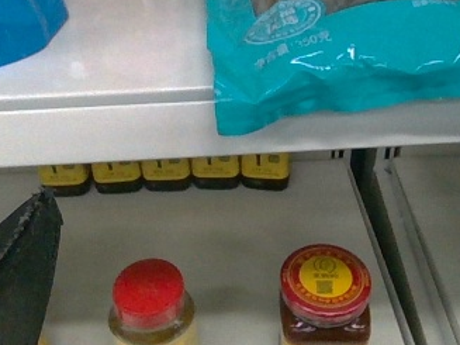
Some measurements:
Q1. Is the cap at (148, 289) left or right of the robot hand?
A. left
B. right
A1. A

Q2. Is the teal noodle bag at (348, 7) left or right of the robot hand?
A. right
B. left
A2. A

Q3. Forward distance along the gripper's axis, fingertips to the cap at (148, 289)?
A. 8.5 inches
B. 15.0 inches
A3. A

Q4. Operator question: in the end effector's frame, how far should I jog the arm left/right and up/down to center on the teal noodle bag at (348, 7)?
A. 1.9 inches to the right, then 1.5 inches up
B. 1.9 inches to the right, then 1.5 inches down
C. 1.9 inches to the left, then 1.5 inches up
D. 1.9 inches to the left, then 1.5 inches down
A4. B

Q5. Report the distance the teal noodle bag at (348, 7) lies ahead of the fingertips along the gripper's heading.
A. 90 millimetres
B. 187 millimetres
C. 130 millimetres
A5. B

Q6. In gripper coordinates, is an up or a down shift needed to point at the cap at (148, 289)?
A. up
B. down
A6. B

